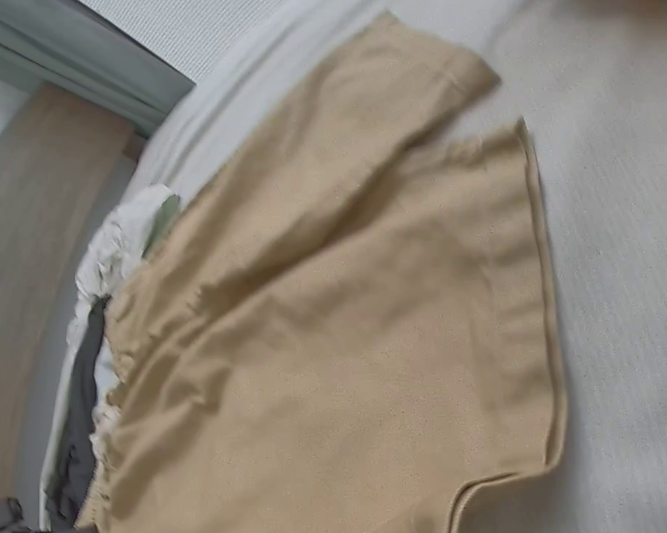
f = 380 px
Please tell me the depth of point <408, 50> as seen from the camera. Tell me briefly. 0.286m from the camera.
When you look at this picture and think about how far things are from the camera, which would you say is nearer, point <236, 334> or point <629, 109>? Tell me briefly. That would be point <629, 109>.
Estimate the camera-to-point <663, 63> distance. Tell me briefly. Approximately 0.121m.
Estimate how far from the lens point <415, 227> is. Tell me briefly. 0.165m or so.
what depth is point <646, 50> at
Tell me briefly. Around 0.130m.
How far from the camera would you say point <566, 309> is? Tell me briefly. Around 0.113m.
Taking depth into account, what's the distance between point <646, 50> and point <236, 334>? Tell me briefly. roughly 0.271m
